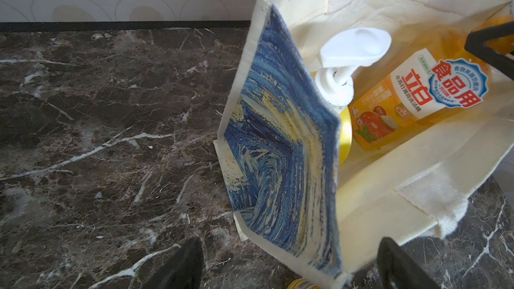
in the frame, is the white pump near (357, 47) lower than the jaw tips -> no
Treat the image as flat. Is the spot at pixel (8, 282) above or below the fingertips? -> below
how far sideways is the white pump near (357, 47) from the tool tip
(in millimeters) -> right: 40 millimeters
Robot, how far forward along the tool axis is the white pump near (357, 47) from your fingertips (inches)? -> approx. 2.9 inches
